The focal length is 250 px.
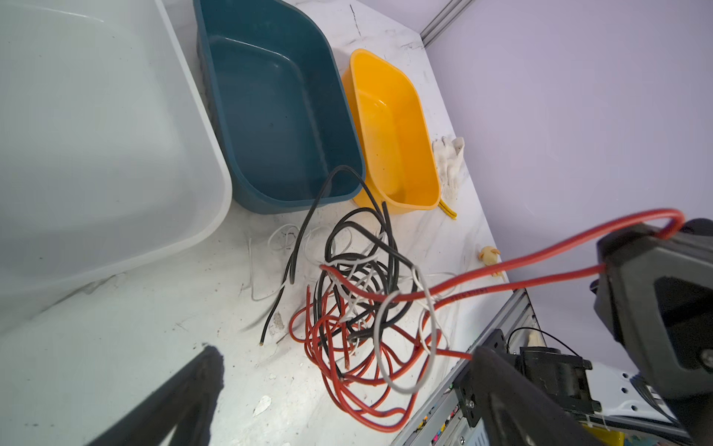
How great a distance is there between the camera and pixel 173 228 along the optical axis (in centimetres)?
23.0

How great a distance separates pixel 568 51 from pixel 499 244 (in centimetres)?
44.3

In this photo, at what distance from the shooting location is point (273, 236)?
29.2cm

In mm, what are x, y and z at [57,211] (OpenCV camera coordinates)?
(-222, -6, 190)

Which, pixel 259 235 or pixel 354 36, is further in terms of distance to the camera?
pixel 354 36

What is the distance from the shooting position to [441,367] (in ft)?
1.33

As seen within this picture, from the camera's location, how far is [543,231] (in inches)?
24.71

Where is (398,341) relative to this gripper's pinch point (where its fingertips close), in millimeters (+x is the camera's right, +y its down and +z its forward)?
(71, 115, 269)

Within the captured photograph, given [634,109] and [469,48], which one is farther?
[469,48]

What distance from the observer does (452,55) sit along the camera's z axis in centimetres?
72.0

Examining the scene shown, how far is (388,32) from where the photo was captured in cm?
59.8

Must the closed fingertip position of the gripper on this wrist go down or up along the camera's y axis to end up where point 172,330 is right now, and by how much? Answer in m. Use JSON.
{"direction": "down", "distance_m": 0.038}

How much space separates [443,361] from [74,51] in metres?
0.57

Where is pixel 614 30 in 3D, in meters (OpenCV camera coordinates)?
(0.519, -0.345, 0.491)

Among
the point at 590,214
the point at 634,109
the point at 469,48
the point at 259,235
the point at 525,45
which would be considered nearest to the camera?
the point at 259,235

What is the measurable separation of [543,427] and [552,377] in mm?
419

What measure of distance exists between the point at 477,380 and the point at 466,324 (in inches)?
17.43

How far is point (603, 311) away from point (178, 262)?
30.6 centimetres

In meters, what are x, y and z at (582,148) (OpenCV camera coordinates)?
(0.512, -0.146, 0.552)

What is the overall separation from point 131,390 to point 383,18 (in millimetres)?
745

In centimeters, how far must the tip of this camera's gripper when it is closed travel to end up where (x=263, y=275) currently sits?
20.2

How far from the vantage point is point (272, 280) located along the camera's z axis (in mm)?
277

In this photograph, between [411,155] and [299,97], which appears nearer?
[299,97]

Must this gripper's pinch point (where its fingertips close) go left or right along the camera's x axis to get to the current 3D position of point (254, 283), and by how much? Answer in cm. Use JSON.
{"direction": "left", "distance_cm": 10.0}

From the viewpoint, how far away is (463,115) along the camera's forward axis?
0.72m

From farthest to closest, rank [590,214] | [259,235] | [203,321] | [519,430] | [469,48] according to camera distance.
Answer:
[469,48], [590,214], [259,235], [203,321], [519,430]

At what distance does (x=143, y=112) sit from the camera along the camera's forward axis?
9.47 inches
